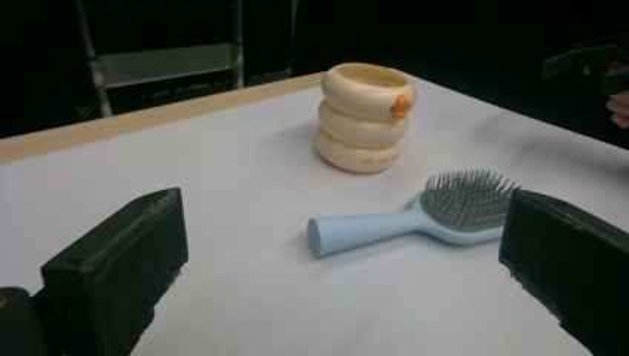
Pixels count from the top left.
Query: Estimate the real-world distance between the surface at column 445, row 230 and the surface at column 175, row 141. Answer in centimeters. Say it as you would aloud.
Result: Thirty centimetres.
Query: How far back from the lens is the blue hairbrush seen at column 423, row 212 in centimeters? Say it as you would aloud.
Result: Twenty-nine centimetres.
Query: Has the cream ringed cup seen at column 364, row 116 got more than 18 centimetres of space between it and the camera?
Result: Yes.
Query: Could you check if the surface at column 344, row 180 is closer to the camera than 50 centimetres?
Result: Yes.
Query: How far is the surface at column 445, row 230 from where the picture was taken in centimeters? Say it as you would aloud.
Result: Twenty-eight centimetres.
